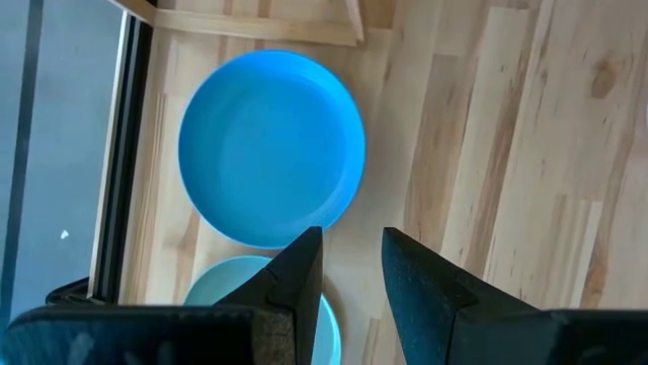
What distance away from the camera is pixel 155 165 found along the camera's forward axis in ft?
1.269

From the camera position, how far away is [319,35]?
1.116 feet

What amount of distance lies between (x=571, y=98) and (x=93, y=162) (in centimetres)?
162.8

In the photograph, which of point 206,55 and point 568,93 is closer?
point 568,93

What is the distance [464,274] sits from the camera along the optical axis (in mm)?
73

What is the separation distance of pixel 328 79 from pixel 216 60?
0.462 feet

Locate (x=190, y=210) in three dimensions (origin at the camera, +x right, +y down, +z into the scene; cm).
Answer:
(-15.8, 2.9, 38.1)

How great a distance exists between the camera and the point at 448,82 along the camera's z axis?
0.323m

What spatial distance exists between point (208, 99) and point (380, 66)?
18.3 cm

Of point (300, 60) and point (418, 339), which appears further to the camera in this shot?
point (300, 60)

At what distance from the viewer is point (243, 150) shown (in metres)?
0.362

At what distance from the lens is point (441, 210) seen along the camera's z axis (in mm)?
329

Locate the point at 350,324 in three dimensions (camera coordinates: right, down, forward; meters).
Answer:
(0.026, 0.150, 0.351)

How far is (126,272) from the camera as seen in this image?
40.0 cm

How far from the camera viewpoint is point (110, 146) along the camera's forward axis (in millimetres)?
379

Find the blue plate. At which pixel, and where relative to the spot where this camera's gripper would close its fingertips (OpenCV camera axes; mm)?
(270, 147), offset (-70, -60, 247)

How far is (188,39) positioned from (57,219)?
59.44 inches
